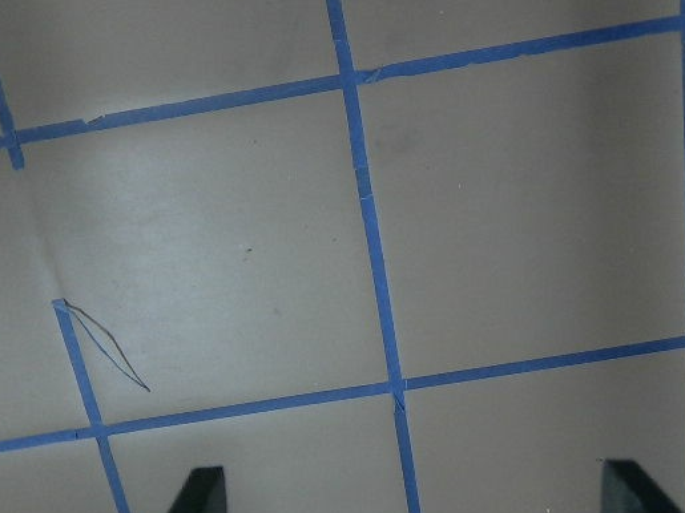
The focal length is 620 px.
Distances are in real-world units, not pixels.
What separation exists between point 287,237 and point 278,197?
0.101ft

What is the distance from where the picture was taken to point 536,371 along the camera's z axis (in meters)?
0.490

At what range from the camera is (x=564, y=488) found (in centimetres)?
51.9

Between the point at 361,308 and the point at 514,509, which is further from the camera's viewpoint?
the point at 514,509

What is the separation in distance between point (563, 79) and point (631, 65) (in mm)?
48

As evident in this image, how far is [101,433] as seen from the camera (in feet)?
1.690

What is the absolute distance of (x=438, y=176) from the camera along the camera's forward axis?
1.479 ft

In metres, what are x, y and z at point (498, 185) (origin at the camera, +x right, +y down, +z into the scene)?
(0.114, -0.052, 0.451)

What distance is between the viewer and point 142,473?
525 mm

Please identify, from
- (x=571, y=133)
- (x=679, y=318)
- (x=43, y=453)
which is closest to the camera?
(x=571, y=133)

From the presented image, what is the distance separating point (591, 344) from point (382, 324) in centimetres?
16.6

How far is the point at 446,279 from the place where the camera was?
0.472 m

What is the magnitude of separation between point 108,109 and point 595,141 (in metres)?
0.349

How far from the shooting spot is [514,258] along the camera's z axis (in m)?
0.466

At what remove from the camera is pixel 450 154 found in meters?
0.446

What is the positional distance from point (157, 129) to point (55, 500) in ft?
1.084

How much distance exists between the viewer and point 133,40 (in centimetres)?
43.2

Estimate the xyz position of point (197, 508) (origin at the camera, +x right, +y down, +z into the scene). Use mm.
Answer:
(-29, 51, 125)

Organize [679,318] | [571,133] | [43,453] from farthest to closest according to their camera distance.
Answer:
1. [43,453]
2. [679,318]
3. [571,133]

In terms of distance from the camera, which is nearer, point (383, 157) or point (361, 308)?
point (383, 157)

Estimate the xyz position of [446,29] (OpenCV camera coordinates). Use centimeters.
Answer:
(7.1, -15.6, 42.4)

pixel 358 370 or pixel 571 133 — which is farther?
pixel 358 370

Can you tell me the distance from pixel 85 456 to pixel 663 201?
1.644ft
